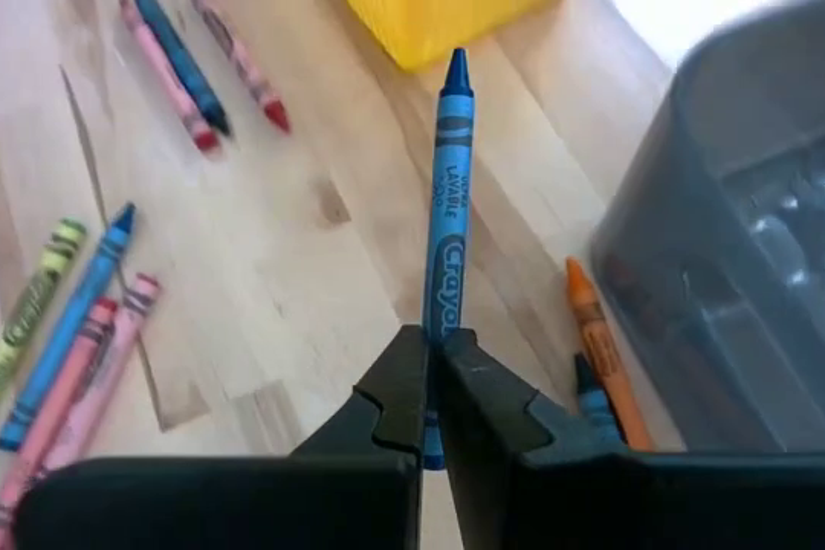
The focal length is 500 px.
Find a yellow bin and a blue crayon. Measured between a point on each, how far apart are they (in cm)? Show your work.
Yellow bin: at (420, 28), depth ≈ 18.1 cm
Blue crayon: at (112, 246), depth ≈ 18.1 cm
Gap in the image plane ≈ 13.8 cm
Depth gap = 18.1 - 18.1 = 0.0 cm
Total distance = √(gap in the image plane² + depth gap²) = √(13.8² + 0.0²) = 13.8 cm
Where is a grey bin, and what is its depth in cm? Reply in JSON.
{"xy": [737, 258], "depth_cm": 10.6}
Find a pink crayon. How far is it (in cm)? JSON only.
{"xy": [67, 384], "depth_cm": 16.3}
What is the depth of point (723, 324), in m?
0.12
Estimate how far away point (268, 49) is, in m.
0.21
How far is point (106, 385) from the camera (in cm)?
16.5
